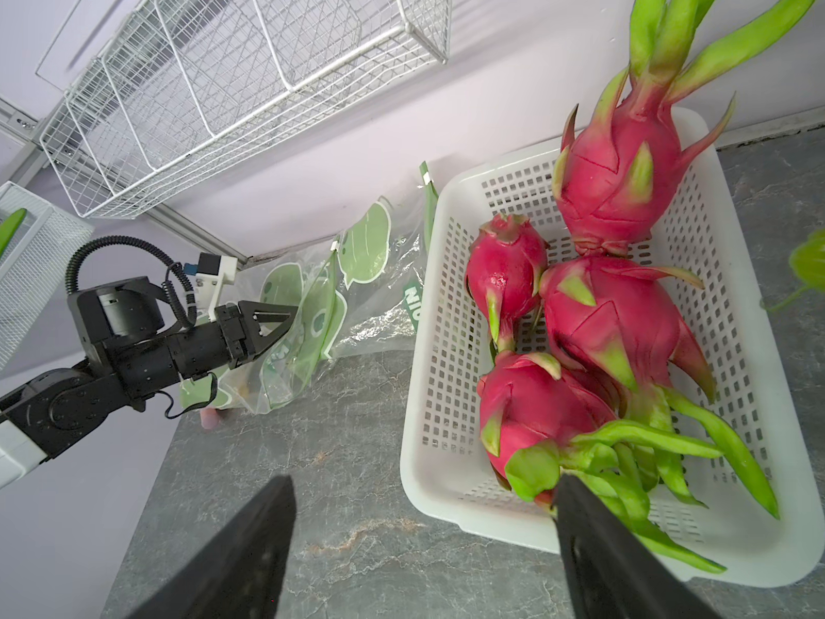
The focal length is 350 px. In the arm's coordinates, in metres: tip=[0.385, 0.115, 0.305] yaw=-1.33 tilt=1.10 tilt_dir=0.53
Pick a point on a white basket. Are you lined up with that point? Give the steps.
White basket: pixel (770, 551)
Spot straight below the gripper: (583, 525)
Gap right in the picture ~ 0.106 m
Gap up in the picture ~ -0.014 m
Picture right, in the arm's axes = (cos(yaw), sin(yaw)) = (cos(-1.33), sin(-1.33)) = (0.238, -0.971)
Picture up, in the arm's axes = (-sin(yaw), cos(yaw)) = (0.971, 0.238)
Move = gap right * picture right + gap up * picture up = 0.106 * (0.238, -0.971) + (-0.014) * (0.971, 0.238) = (0.012, -0.106) m
Target = tip + move = (0.385, 0.115) + (0.012, -0.106) = (0.397, 0.009) m
Distance to move = sqrt(0.012**2 + (-0.106)**2) = 0.107 m
Lined up (within 0.02 m)? 0.107 >= 0.02, so no
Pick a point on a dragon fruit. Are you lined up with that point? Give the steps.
Dragon fruit: pixel (509, 261)
Spot straight below the gripper: (583, 525)
Gap right in the picture ~ -0.008 m
Gap up in the picture ~ 0.211 m
Picture right, in the arm's axes = (cos(yaw), sin(yaw)) = (cos(-1.33), sin(-1.33)) = (0.238, -0.971)
Picture up, in the arm's axes = (-sin(yaw), cos(yaw)) = (0.971, 0.238)
Move = gap right * picture right + gap up * picture up = -0.008 * (0.238, -0.971) + 0.211 * (0.971, 0.238) = (0.203, 0.058) m
Target = tip + move = (0.385, 0.115) + (0.203, 0.058) = (0.588, 0.173) m
Distance to move = sqrt(0.203**2 + 0.058**2) = 0.211 m
Lined up (within 0.02 m)? 0.211 >= 0.02, so no
